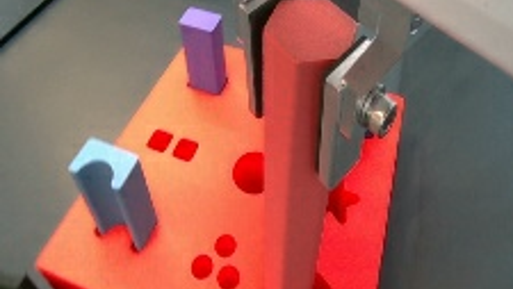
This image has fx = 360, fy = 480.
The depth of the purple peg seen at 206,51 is 31.1 cm.
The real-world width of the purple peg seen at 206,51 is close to 3.3 cm.
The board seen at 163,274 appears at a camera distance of 24.4 cm.
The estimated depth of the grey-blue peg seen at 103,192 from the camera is 24.2 cm.
